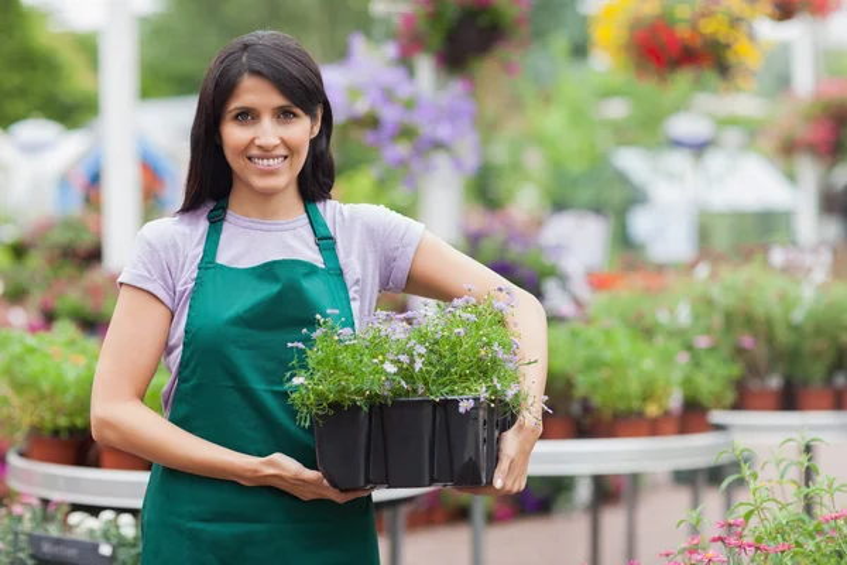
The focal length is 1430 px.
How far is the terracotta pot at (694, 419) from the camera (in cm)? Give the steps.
Endpoints: (681, 426), (711, 426)
Physical size ~ 9.5 cm
Size in pixels = 711 - 681 = 30 px
Depth = focal length * physical size / size in pixels = 1430 * 9.5 / 30 = 452.8 cm
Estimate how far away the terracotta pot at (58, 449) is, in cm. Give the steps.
Endpoints: (25, 447), (81, 451)
Physical size ~ 14.2 cm
Size in pixels = sqrt((81 - 25)**2 + (451 - 447)**2) = 56 px
Depth = focal length * physical size / size in pixels = 1430 * 14.2 / 56 = 362.6 cm
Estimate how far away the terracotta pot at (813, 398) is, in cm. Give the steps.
Endpoints: (796, 398), (835, 398)
Physical size ~ 13.7 cm
Size in pixels = 835 - 796 = 39 px
Depth = focal length * physical size / size in pixels = 1430 * 13.7 / 39 = 502.3 cm
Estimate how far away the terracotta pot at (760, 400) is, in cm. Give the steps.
Endpoints: (739, 398), (782, 399)
Physical size ~ 14.9 cm
Size in pixels = sqrt((782 - 739)**2 + (399 - 398)**2) = 43 px
Depth = focal length * physical size / size in pixels = 1430 * 14.9 / 43 = 495.5 cm
